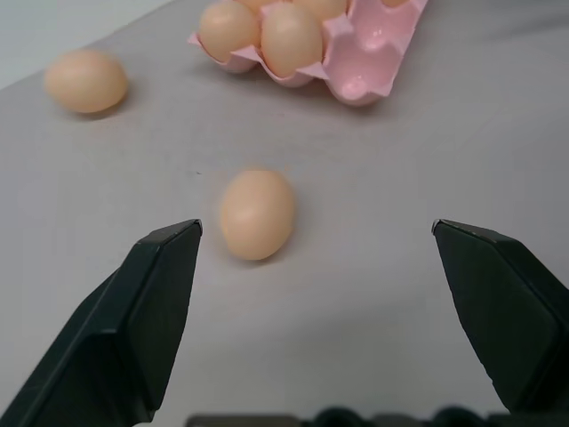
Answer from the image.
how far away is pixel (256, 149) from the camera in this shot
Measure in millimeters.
around 217 millimeters
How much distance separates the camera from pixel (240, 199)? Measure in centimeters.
around 15.8 centimeters
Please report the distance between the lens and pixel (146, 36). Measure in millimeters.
around 284 millimeters
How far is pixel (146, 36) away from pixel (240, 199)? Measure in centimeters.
around 21.0 centimeters
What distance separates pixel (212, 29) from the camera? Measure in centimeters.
around 21.7 centimeters
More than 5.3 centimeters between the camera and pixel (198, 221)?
yes
